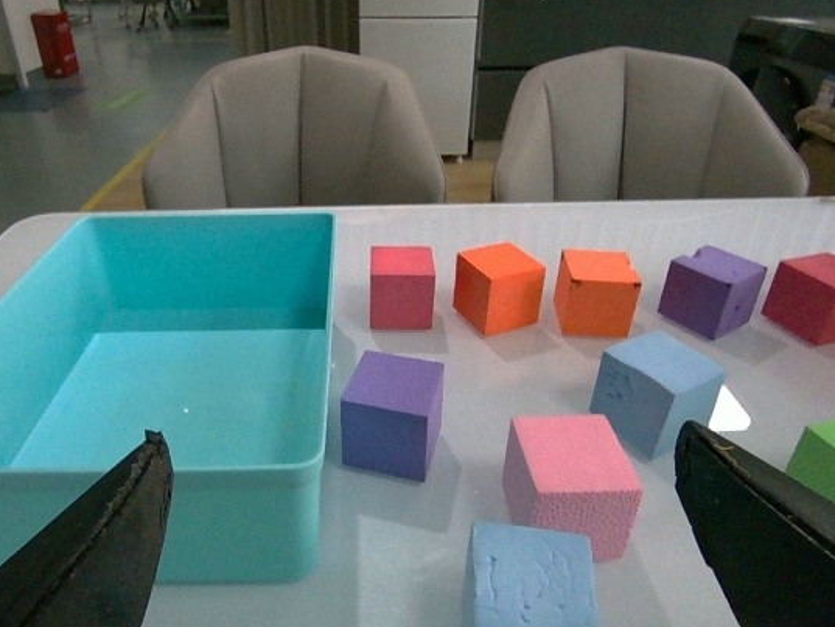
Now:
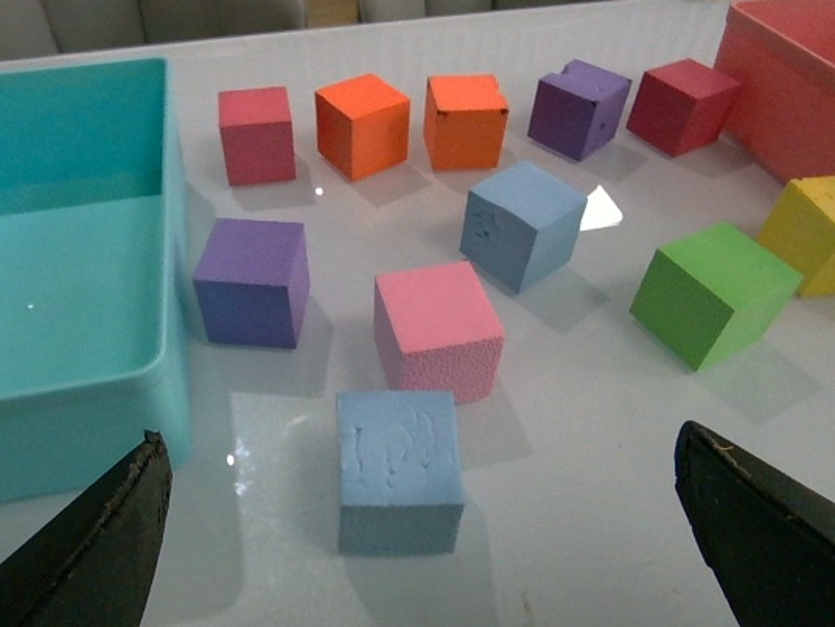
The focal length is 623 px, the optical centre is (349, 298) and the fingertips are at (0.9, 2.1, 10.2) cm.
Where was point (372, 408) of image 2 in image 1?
[507, 540]
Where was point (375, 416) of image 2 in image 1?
[510, 548]
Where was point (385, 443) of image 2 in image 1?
[520, 577]
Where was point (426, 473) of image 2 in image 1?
[563, 614]
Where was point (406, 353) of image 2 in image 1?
[541, 493]
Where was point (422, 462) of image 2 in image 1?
[558, 602]
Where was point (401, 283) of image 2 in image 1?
[538, 427]
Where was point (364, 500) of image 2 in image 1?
out of view
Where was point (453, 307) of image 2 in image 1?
[589, 455]
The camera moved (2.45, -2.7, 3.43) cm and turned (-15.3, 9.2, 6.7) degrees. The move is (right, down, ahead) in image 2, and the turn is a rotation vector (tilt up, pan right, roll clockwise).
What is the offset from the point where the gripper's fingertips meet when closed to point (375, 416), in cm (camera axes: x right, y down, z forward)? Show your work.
Match in image 1: (510, 548)
Lens distortion: small
With the camera's turn undone = (510, 548) rotated by (15.3, -9.2, -6.7) degrees = (416, 353)
Disparity in y = 353 - 416 = -63 px
Pixels from centre = 353 - 298 = 55 px
Depth = (focal length * move down - pixels from centre * move ahead) / disparity = (623 * (-2.7) - 55 * 3.43) / (-63) = (-1682.1 - 188.65) / (-63) = -1870.75 / (-63) = 29.7 cm
Right of the camera = (x - centre x) * depth / focal length = (375 - 349) * 29.7 / 623 = 1.2 cm
Down from the camera = (y - centre y) * depth / focal length = (416 - 298) * 29.7 / 623 = 5.6 cm
From the fingertips = (right, down, depth) - fingertips = (1.2, 5.6, 29.7) - (0.9, 2.1, 10.2) = (0.3, 3.5, 19.5) cm
Between the fingers? no
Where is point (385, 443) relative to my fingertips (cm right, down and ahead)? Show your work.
Match in image 1: (520, 577)
Lens distortion: small
With the camera's turn undone = (520, 577) rotated by (15.3, -9.2, -6.7) degrees = (426, 376)
Disparity in y = 376 - 443 = -67 px
Pixels from centre = 376 - 298 = 78 px
Depth = (focal length * move down - pixels from centre * move ahead) / disparity = (623 * (-2.7) - 78 * 3.43) / (-67) = (-1682.1 - 267.54) / (-67) = -1949.64 / (-67) = 29.1 cm
Right of the camera = (x - centre x) * depth / focal length = (385 - 349) * 29.1 / 623 = 1.7 cm
Down from the camera = (y - centre y) * depth / focal length = (443 - 298) * 29.1 / 623 = 6.8 cm
From the fingertips = (right, down, depth) - fingertips = (1.7, 6.8, 29.1) - (0.9, 2.1, 10.2) = (0.8, 4.7, 18.9) cm
Between the fingers? no
